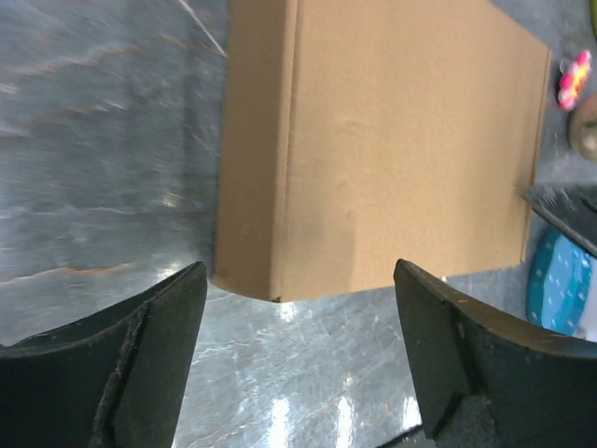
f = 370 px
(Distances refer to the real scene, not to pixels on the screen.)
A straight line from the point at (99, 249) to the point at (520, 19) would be 45.5 centimeters long.
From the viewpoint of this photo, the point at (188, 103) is 18.8 centimeters away.
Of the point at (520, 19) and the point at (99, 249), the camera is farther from the point at (520, 19).
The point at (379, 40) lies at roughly 18.0 centimeters from the camera.
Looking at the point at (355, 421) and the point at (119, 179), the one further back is the point at (355, 421).
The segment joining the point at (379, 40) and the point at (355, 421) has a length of 28.5 centimeters.
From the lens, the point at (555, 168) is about 49.5 centimeters away.
